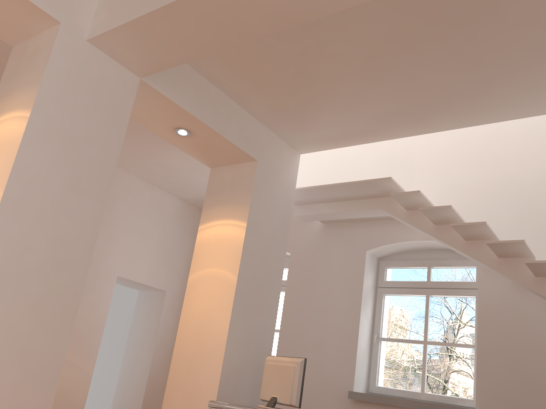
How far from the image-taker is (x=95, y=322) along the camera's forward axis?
6520 mm

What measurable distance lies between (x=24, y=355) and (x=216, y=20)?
2.35m

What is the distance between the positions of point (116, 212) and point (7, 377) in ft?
13.3

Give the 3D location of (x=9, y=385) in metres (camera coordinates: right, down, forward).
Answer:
(-1.54, 1.06, 3.01)

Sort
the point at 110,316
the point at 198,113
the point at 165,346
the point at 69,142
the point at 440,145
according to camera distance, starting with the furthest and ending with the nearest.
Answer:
the point at 110,316
the point at 165,346
the point at 440,145
the point at 198,113
the point at 69,142

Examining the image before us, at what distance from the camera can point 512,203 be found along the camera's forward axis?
548cm

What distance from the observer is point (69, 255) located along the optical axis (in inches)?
134

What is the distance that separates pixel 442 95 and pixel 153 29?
238cm

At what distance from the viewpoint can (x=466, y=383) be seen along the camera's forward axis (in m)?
7.05

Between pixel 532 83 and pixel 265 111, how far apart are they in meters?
2.29

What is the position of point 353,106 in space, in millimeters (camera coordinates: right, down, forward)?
(727, -882, 4687)

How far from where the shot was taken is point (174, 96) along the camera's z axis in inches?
169

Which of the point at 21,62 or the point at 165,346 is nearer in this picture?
the point at 21,62

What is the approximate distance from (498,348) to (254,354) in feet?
7.78

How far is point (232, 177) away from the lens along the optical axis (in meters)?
5.27

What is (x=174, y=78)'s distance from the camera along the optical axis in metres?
4.30

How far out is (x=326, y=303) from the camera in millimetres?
6329

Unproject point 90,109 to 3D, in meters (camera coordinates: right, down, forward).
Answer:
(-1.27, -0.66, 3.61)

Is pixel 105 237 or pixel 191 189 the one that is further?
pixel 191 189

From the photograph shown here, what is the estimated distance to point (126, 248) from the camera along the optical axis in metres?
7.01

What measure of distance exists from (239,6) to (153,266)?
16.3 feet

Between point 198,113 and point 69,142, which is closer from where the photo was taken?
point 69,142

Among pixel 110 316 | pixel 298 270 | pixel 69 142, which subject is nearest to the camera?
pixel 69 142
